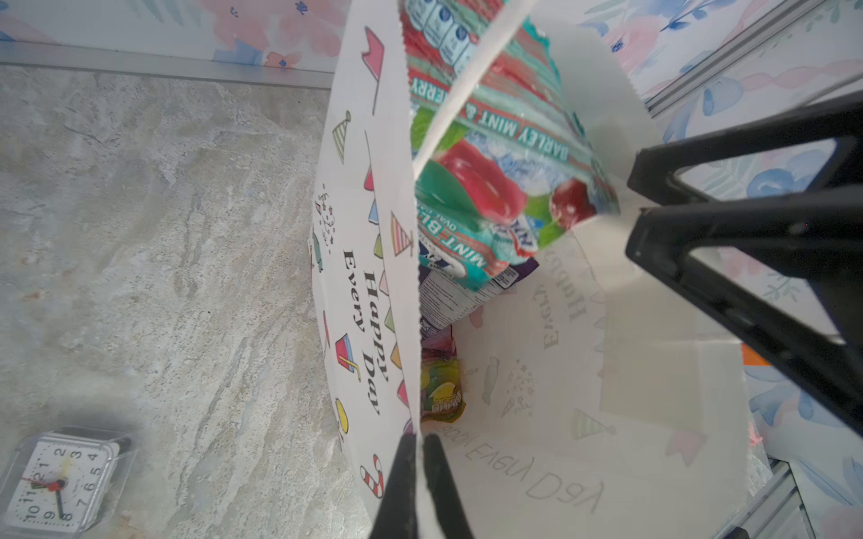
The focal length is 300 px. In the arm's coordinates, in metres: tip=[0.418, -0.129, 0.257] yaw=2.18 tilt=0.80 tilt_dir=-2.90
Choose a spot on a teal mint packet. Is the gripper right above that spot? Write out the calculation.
Teal mint packet: pixel (495, 154)
Where the gripper would land: (392, 426)
Offset right in the picture ≈ 0.025 m
Offset up in the picture ≈ 0.096 m
Picture right, in the arm's axes = (cos(yaw), sin(yaw)) = (cos(2.18), sin(2.18)) = (-0.572, 0.820)
Picture up, in the arm's axes = (-sin(yaw), cos(yaw)) = (-0.820, -0.572)
Move = offset right × picture right + offset up × picture up = 0.025 × (-0.572, 0.820) + 0.096 × (-0.820, -0.572) = (-0.093, -0.034) m
Target = tip + move = (0.418, -0.129) + (-0.093, -0.034) = (0.325, -0.163) m
Length of the move = √((-0.093)² + (-0.034)²) = 0.099 m
Lined up (within 0.02 m)? 0.099 ≥ 0.02, so no
